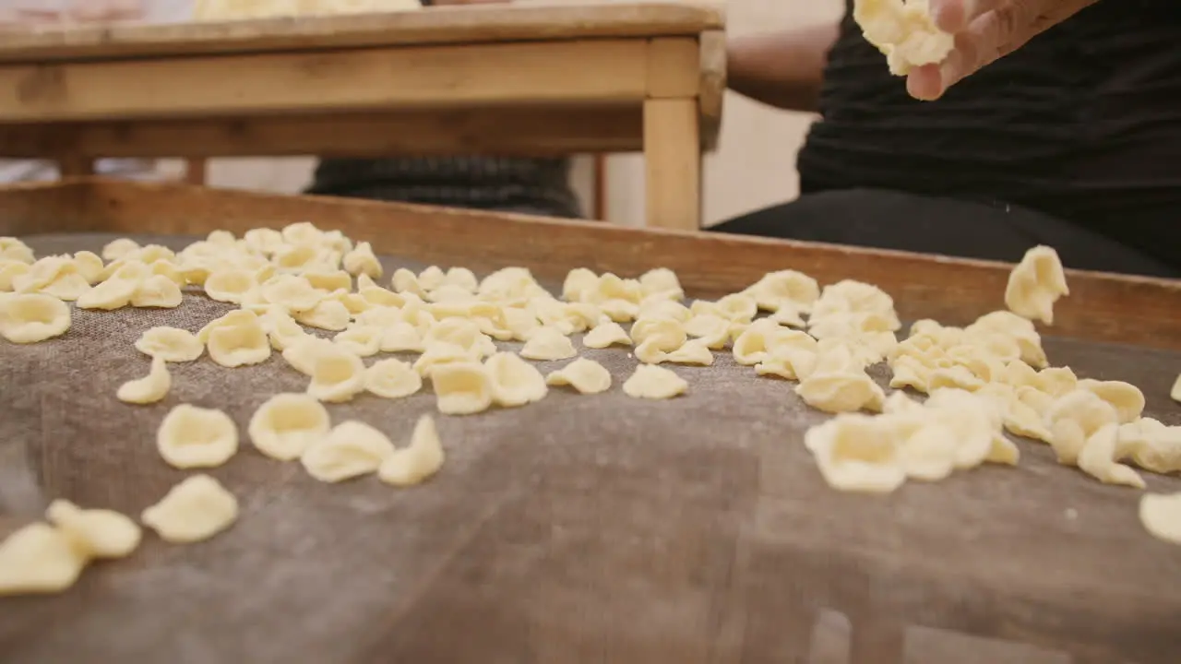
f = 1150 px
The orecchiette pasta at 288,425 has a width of 0.022 m.
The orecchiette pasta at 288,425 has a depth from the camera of 0.314 m.
